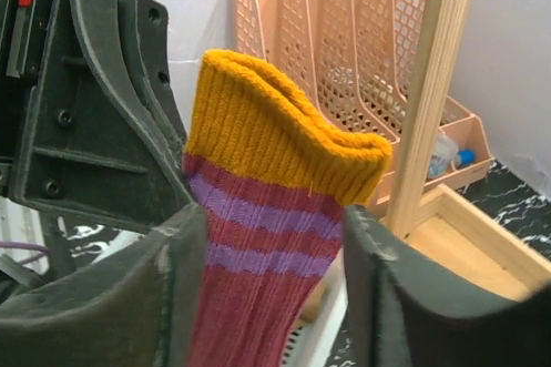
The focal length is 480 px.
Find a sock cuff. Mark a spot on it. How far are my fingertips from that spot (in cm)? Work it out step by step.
Where the fingertips would meet: pixel (271, 214), depth ≈ 14.9 cm
Sock cuff: pixel (265, 135), depth ≈ 16.0 cm
Ahead = object depth - fingertip depth = 16.0 - 14.9 = 1.1 cm
Right of the fingertips ≈ -0.3 cm
Down from the fingertips ≈ -2.5 cm
Straight-line distance = √(ahead² + right² + down²) = √(1.1² + (-0.3)² + (-2.5)²) = 2.7 cm
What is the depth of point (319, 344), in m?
0.458
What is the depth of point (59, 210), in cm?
19.0
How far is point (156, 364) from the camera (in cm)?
9.4
